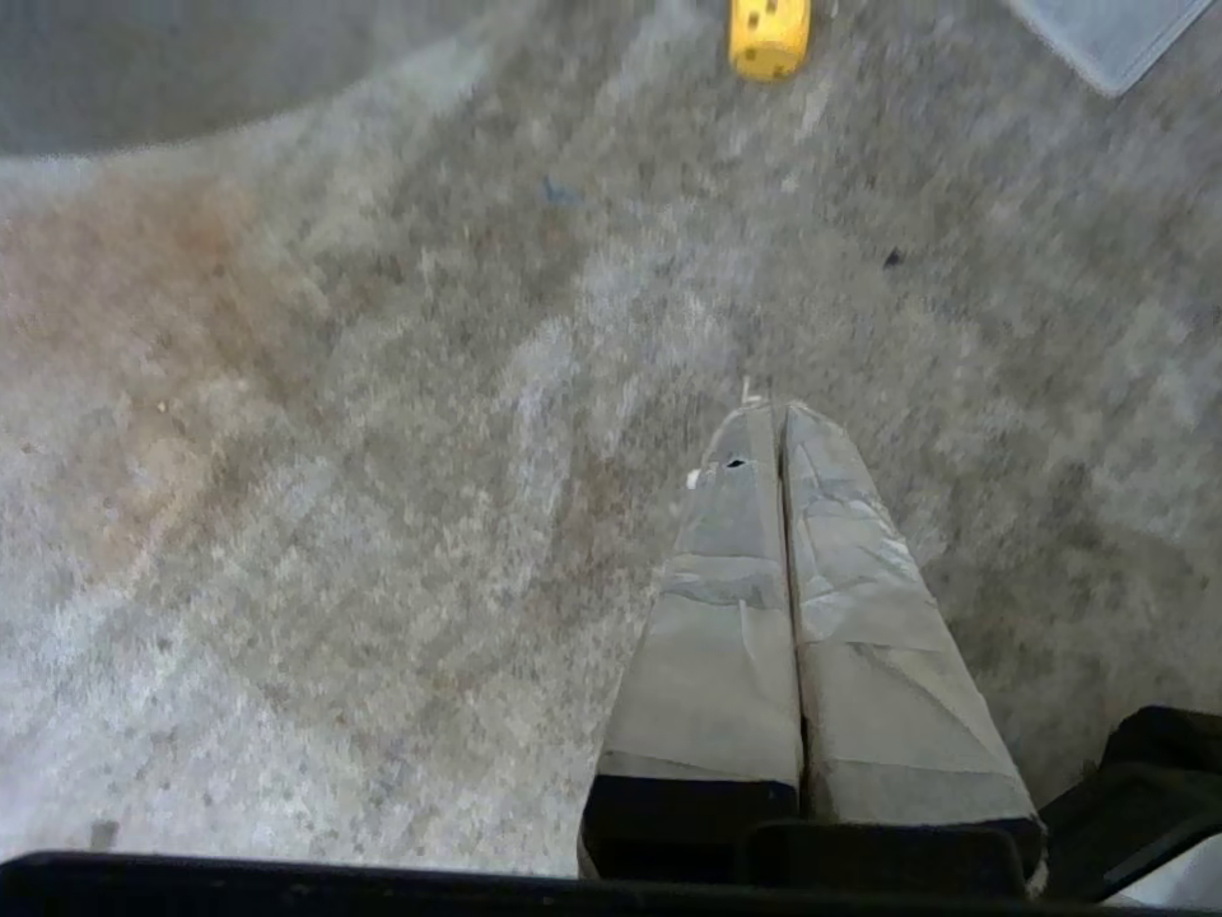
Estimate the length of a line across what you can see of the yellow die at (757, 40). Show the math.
Physical span ≈ 5.0 cm
Edges: (730, 40), (807, 40)
Apparent span = 807 − 730 = 77 px
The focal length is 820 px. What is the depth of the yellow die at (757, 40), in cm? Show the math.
Distance from the camera = focal length × physical span / apparent span = 820 × 5.0 / 77 = 53.2 cm
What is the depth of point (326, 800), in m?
0.56
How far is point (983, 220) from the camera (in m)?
0.57
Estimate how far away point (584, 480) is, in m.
0.56
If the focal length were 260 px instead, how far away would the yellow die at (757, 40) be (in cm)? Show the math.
Distance from the camera = focal length × physical span / apparent span = 260 × 5.0 / 77 = 16.9 cm
